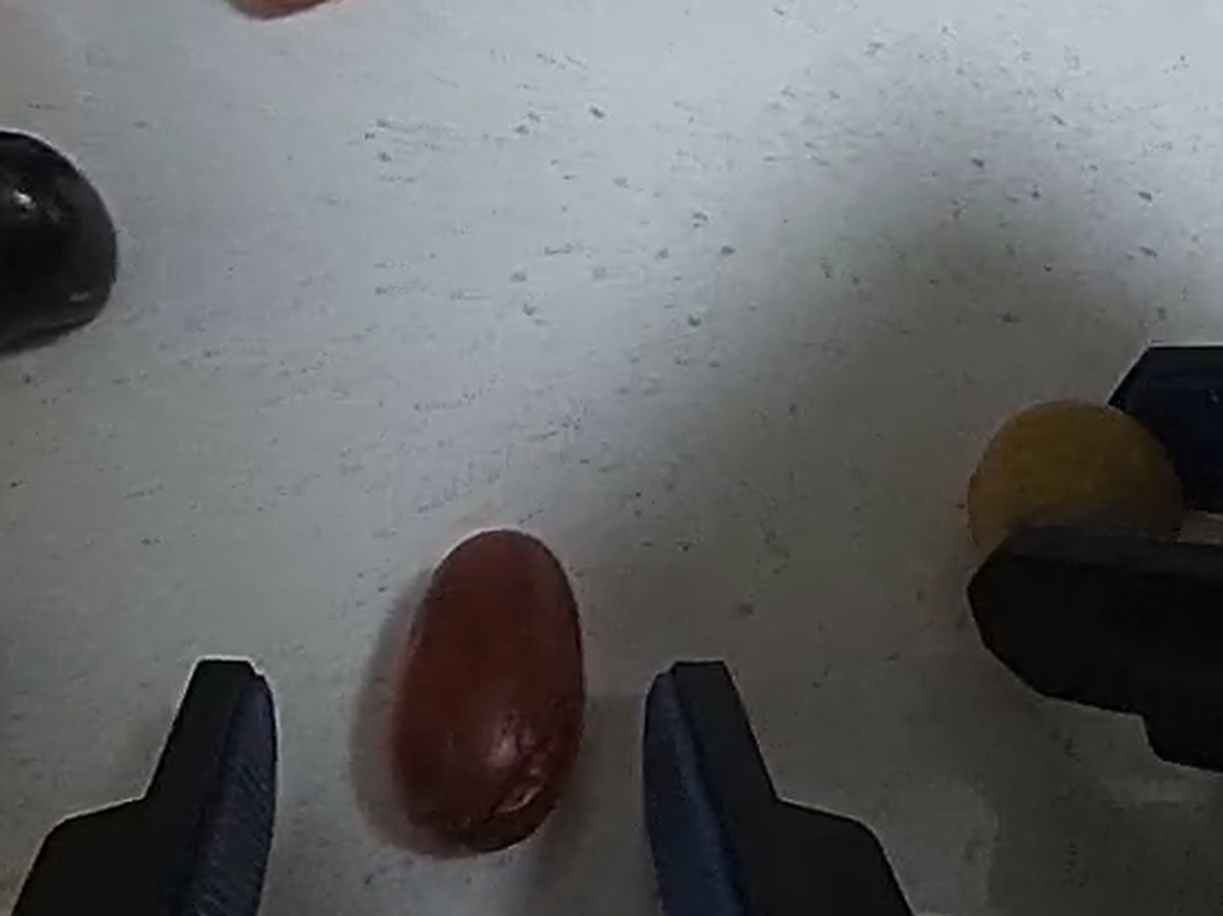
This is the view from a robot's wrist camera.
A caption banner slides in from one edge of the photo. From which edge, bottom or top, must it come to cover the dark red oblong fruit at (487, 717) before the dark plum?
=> Bottom.
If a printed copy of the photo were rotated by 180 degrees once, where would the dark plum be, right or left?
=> Right.
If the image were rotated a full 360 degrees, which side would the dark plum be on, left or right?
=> Left.
